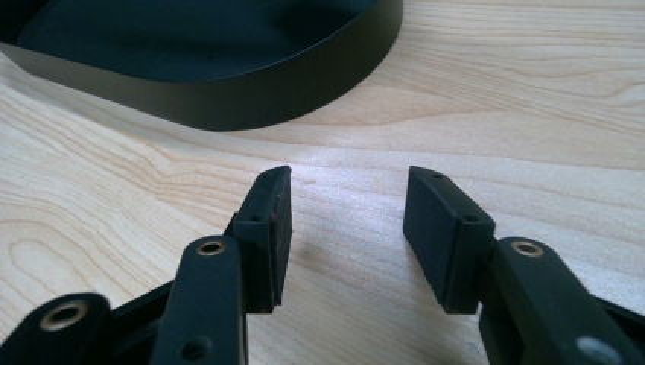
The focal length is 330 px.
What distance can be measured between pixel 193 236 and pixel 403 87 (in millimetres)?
105

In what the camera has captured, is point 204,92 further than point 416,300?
Yes

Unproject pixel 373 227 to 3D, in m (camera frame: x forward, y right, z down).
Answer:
(0.113, 0.018, 0.015)

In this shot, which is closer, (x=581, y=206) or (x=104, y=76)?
(x=581, y=206)

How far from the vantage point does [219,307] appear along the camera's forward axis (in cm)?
5.2

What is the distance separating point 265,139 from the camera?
144 millimetres

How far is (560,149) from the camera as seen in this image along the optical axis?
11.3cm

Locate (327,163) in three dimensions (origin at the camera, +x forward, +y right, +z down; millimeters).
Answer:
(130, 2, -7)

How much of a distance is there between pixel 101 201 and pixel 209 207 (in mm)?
54

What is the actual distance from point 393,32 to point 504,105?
60 mm

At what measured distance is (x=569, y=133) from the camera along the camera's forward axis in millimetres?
115

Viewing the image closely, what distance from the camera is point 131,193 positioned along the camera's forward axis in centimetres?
14.3

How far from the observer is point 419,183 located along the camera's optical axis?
0.086 metres

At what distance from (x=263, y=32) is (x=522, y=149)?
0.142 meters

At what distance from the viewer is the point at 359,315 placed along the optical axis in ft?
0.324

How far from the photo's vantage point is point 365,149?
13.0 cm

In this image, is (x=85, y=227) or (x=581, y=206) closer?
(x=581, y=206)

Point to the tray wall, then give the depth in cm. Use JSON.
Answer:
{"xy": [251, 95], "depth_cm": 12.9}
